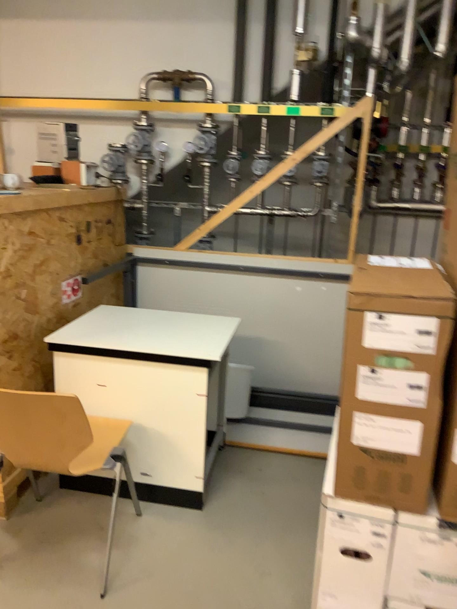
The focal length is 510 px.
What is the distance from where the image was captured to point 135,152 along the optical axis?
12.4 feet

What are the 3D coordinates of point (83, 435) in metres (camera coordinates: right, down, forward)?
(-0.51, 0.48, 1.78)

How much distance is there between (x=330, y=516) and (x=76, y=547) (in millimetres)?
1135

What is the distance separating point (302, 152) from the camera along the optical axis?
305 centimetres

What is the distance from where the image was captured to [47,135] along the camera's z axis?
3.99 m

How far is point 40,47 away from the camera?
3.88m

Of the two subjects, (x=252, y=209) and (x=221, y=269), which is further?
(x=252, y=209)

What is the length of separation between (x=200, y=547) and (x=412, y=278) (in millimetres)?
1407

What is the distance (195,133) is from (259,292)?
1406 millimetres

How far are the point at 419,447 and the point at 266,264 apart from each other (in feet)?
6.45

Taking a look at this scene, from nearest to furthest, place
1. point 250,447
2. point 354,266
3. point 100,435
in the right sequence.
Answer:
point 354,266 < point 100,435 < point 250,447

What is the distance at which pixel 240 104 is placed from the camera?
358 centimetres

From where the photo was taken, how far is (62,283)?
2.53 meters

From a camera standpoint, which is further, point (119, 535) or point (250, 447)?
point (250, 447)

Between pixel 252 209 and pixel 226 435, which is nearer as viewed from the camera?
pixel 226 435

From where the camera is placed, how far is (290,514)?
2334 mm

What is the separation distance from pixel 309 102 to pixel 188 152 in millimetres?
1425

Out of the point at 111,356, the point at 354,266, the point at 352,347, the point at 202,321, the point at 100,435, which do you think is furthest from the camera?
the point at 202,321

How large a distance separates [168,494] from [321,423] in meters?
1.14

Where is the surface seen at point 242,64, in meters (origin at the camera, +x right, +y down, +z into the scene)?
(0.11, -1.66, 3.59)

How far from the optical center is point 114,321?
8.30 feet

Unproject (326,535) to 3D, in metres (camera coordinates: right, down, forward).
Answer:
(0.30, 0.72, 1.54)

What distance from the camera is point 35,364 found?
2352 mm
